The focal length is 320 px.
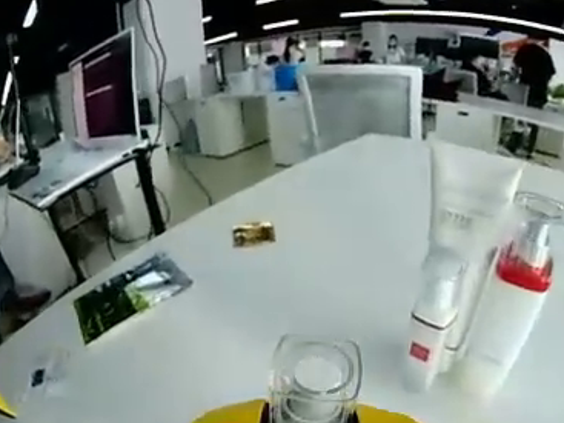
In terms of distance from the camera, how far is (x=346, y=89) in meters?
1.055

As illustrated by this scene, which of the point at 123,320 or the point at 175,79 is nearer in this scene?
the point at 123,320

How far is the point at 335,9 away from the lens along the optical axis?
456.7 centimetres

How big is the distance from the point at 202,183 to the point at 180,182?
282mm

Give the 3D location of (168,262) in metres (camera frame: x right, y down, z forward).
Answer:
(-0.161, 0.068, 0.436)

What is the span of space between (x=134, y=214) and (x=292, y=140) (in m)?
1.549

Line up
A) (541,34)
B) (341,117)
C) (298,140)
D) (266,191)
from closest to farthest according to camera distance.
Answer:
(266,191)
(341,117)
(298,140)
(541,34)

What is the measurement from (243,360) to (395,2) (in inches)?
217.47

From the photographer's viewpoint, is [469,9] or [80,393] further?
[469,9]

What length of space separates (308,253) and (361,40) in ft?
17.288

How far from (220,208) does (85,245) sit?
178.1 centimetres

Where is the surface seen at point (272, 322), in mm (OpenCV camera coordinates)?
(-10, 111, 313)

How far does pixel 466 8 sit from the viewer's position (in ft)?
12.259

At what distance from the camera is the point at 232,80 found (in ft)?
10.645

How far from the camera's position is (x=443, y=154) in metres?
0.179

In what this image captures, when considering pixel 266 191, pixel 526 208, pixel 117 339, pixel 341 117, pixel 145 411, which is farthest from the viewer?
pixel 341 117

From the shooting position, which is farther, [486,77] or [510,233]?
[486,77]

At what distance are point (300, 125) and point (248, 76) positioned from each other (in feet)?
2.982

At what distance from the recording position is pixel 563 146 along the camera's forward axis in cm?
296.0

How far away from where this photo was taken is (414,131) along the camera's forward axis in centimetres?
105.2

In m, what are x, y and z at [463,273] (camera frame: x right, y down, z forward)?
(0.113, 0.036, 0.178)

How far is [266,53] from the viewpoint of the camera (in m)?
4.933

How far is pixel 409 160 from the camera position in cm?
75.3
